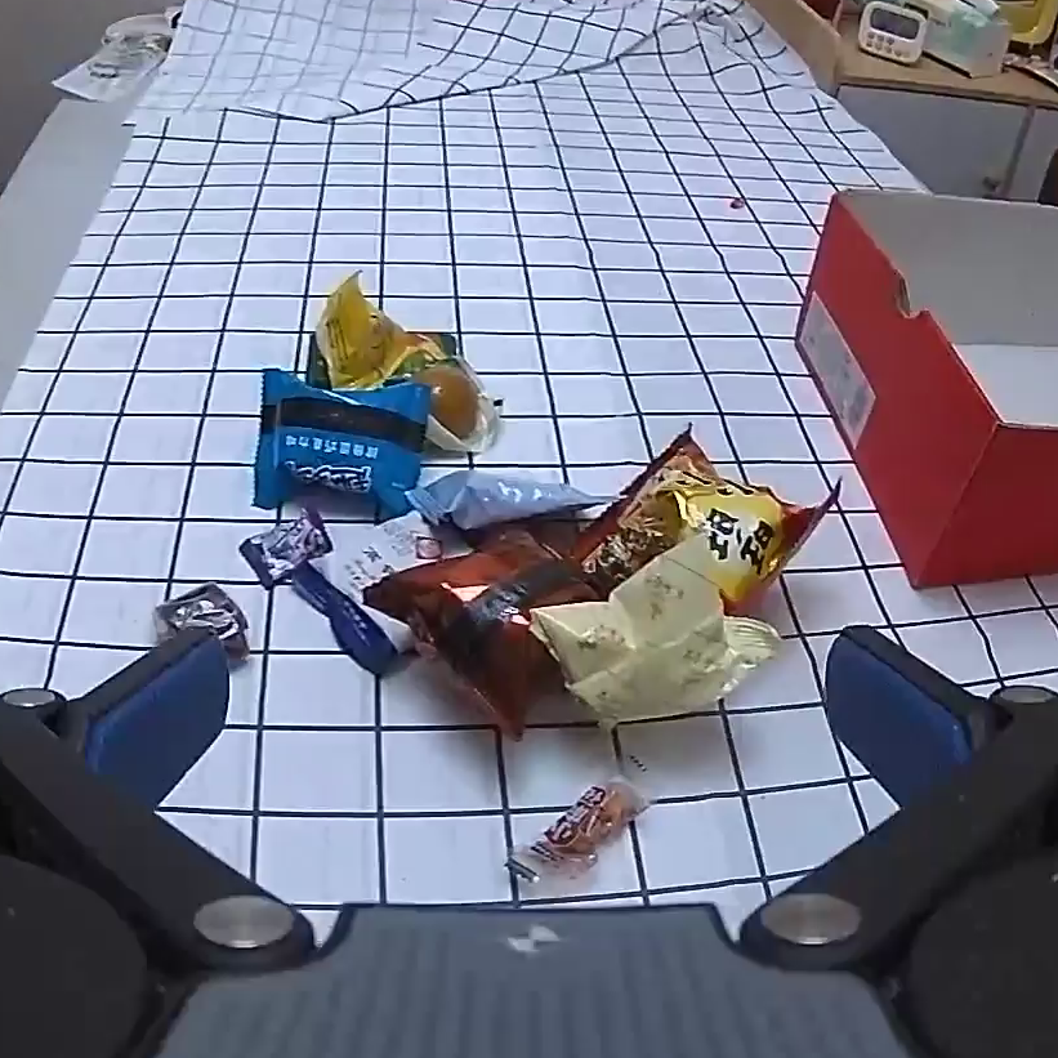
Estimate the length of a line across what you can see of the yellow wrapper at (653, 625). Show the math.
Actual span: about 5.6 cm
Edges: (630, 576), (693, 711)
Span in the image = sqrt((693 - 630)^2 + (711 - 576)^2) = 149 px
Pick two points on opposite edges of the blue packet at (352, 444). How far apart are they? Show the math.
Actual span: about 7.8 cm
Edges: (259, 437), (420, 450)
Span in the image = sqrt((420 - 259)^2 + (450 - 437)^2) = 162 px
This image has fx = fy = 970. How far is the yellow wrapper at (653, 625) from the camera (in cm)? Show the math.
Depth = focal length * actual span / span in the image = 970 * 5.6 / 149 = 36.5 cm
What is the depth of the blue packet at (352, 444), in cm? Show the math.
Depth = focal length * actual span / span in the image = 970 * 7.8 / 162 = 46.7 cm
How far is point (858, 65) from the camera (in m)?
0.987
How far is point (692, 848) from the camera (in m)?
0.334
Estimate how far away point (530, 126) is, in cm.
81.3
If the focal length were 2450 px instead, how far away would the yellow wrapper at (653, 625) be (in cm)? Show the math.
Depth = focal length * actual span / span in the image = 2450 * 5.6 / 149 = 92.1 cm
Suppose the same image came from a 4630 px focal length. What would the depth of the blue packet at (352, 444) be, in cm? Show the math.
Depth = focal length * actual span / span in the image = 4630 * 7.8 / 162 = 222.9 cm
